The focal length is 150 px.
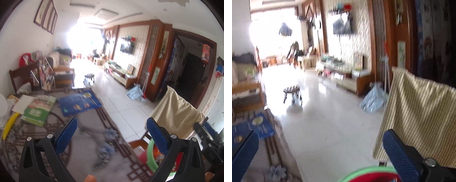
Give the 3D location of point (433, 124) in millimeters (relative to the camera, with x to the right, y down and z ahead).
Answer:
(308, 113, 447)

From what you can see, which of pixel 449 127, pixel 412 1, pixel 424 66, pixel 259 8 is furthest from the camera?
pixel 259 8

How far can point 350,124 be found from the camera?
192.2 centimetres

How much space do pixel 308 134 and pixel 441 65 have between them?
9.148ft

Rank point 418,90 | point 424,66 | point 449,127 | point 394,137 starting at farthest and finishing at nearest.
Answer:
point 424,66
point 418,90
point 449,127
point 394,137

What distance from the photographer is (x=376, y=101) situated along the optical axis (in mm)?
2252

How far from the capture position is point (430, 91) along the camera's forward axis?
460 millimetres

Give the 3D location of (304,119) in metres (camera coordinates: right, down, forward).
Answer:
(-0.552, 0.402, 2.091)

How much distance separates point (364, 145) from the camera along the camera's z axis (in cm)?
153.2

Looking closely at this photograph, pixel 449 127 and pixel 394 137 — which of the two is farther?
pixel 449 127

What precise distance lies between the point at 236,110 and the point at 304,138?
3.651 ft

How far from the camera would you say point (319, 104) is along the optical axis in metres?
2.52

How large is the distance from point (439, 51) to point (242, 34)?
4.29m

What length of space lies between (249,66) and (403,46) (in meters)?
3.14

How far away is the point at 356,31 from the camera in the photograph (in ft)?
9.39

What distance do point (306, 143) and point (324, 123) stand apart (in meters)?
0.44

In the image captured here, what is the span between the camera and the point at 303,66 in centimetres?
467.0

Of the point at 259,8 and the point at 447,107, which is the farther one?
the point at 259,8

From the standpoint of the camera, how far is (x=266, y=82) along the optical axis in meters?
3.75

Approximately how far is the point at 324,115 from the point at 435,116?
1835mm

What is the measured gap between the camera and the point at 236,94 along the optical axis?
192.7 centimetres

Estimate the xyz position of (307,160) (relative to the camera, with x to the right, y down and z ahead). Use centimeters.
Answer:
(-33.7, 67.7, 134.4)
